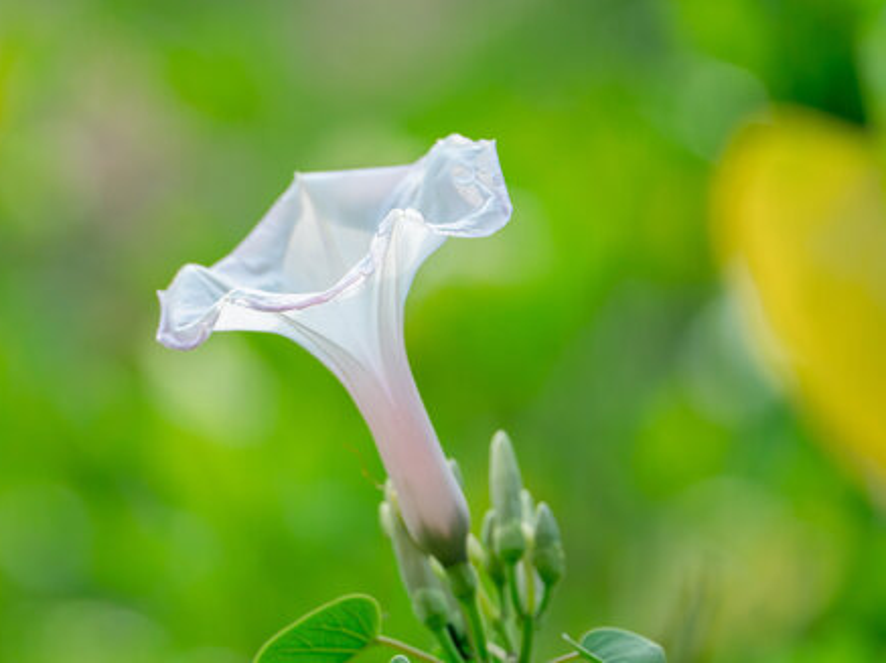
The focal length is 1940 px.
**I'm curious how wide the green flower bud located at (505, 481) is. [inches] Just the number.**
0.2

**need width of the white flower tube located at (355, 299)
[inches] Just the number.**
2.2

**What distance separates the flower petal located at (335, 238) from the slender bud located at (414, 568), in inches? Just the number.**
2.3

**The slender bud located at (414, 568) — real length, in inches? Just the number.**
0.9

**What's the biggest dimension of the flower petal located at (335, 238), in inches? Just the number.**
2.4

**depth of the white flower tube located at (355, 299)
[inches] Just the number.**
11.7

